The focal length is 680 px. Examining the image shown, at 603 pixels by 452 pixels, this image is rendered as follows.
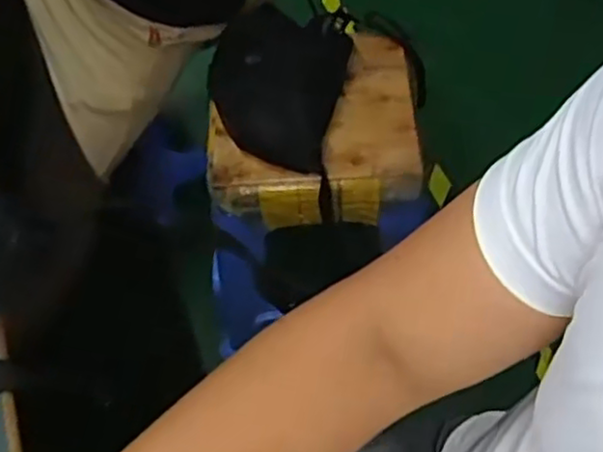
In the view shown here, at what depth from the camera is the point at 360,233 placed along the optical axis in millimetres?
977

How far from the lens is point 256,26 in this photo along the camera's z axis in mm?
951

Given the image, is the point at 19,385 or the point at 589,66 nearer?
the point at 19,385

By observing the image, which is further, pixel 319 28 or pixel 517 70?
pixel 517 70

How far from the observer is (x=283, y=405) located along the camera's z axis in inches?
15.28

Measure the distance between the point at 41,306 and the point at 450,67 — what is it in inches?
55.68

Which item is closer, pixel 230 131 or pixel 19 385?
pixel 19 385

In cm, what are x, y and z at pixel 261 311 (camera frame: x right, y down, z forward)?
(-6.4, 14.5, 118.3)

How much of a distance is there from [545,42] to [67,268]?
4.798 ft

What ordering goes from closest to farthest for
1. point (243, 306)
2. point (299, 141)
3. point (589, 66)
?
point (299, 141) → point (243, 306) → point (589, 66)

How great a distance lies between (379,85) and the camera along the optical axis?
1019mm

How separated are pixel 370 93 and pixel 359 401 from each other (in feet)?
2.27

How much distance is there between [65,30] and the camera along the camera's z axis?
100.6 cm

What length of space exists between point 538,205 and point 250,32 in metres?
0.72

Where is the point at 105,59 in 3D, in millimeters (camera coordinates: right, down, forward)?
(-268, -232, 986)

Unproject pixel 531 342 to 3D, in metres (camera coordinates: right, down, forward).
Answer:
(0.121, 0.062, 0.352)

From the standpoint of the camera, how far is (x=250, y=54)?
945 mm

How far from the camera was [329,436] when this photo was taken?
15.75 inches

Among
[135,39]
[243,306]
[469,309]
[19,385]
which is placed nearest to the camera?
[469,309]

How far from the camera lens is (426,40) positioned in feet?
6.93

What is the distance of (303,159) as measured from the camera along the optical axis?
35.02 inches

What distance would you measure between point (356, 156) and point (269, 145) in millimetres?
115

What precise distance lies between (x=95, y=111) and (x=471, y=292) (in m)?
0.80
